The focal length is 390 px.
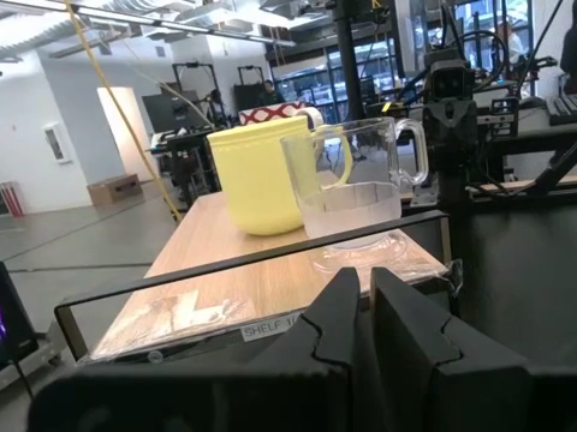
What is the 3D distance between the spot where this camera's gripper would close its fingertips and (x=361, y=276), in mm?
113

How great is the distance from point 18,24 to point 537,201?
6.488 meters

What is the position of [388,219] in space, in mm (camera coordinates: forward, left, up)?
(228, -60, -2)

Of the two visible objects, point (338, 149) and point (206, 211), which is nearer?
point (338, 149)

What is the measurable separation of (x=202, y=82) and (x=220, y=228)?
520.5 cm

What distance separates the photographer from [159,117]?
4510 millimetres

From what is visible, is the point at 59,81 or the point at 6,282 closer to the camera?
the point at 6,282

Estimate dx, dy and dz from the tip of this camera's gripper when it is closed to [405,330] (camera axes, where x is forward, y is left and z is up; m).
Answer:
(-0.038, 0.000, -0.001)

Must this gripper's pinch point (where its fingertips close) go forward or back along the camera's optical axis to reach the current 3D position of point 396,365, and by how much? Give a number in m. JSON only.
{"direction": "back", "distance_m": 0.030}

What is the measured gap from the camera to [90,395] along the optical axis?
0.124ft

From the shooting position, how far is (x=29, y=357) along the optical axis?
213.1cm

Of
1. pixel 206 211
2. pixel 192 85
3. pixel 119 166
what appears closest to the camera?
pixel 206 211

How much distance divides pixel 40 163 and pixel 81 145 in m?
0.609

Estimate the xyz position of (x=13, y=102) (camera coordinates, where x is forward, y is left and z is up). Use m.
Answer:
(5.716, 3.742, 1.556)

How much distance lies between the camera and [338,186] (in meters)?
0.225

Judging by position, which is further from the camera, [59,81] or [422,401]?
[59,81]

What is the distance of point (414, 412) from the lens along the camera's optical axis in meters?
0.068

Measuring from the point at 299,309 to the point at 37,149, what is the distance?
6.752 metres

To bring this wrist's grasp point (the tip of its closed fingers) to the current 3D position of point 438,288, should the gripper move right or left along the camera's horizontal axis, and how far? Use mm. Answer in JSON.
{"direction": "right", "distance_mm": 60}

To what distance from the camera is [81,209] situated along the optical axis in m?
6.026

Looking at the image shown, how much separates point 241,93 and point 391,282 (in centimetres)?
530.6

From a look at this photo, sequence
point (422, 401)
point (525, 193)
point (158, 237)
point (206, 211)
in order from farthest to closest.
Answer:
point (158, 237) → point (525, 193) → point (206, 211) → point (422, 401)

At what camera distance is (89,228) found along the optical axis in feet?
16.346

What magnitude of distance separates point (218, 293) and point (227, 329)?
0.041m

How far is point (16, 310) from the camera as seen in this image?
208.1 centimetres

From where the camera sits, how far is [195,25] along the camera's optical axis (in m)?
5.280

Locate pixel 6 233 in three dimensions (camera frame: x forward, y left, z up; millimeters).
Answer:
(5430, 3652, -230)
